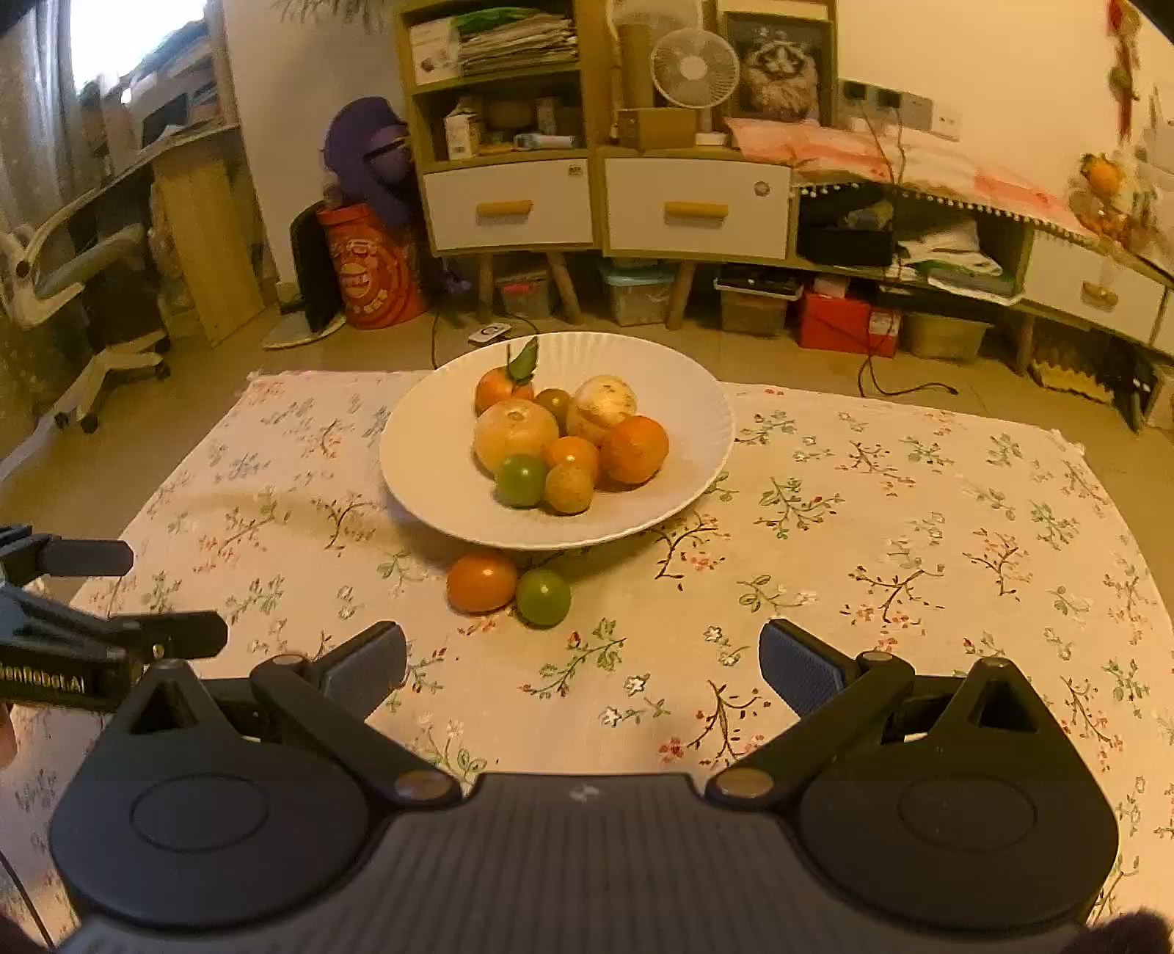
camera proximity the green fruit near x=544, y=594 vs the white plate near x=425, y=448: The green fruit
distance from the green fruit near x=544, y=594 to the white plate near x=425, y=448: 131mm
viewer distance to the orange fruit near x=633, y=452: 284mm
breadth of the orange fruit near x=633, y=452: 33mm
